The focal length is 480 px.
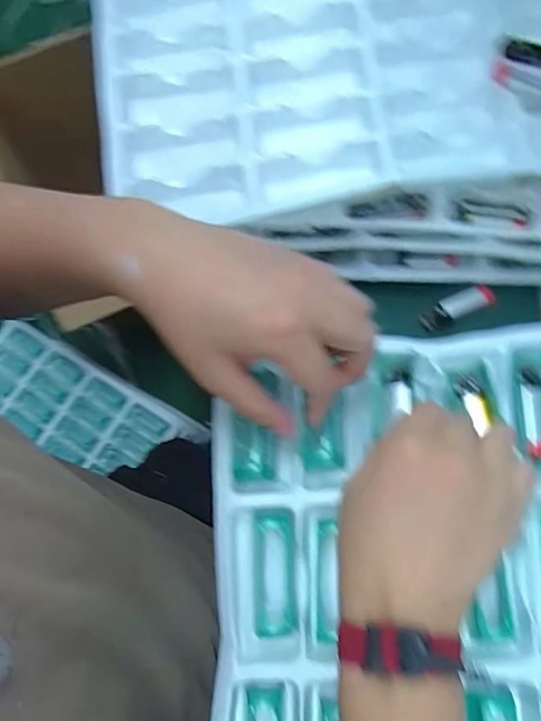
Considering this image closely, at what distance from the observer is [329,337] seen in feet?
0.886

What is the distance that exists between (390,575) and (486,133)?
1.252ft

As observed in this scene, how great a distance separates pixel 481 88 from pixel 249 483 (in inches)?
15.34

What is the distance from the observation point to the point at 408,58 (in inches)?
19.38

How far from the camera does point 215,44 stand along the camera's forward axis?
1.695ft

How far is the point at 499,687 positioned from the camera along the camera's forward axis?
241 mm

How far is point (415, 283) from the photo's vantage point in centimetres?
47.8

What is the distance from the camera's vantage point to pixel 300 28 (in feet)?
1.667

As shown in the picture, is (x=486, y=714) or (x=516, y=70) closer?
(x=486, y=714)

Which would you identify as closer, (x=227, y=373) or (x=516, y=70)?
(x=227, y=373)

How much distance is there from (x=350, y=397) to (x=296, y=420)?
44 millimetres

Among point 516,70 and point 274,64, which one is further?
point 274,64

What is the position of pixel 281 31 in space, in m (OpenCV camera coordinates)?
(0.017, -0.274, 0.511)

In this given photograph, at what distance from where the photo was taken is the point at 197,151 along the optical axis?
19.13 inches

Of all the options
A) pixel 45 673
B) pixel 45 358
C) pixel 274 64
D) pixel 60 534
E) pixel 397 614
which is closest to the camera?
pixel 397 614

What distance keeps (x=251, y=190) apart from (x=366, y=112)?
0.116 m

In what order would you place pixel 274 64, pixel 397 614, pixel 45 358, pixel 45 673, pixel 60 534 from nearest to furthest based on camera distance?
pixel 397 614
pixel 45 673
pixel 60 534
pixel 274 64
pixel 45 358

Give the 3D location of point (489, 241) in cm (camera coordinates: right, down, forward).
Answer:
(19.8, -9.5, 44.4)

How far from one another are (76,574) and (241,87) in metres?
0.432

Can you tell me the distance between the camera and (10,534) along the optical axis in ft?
0.794

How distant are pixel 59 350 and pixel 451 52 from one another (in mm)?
932

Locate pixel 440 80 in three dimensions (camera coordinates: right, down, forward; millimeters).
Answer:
(154, -228, 476)

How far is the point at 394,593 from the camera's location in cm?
19.9
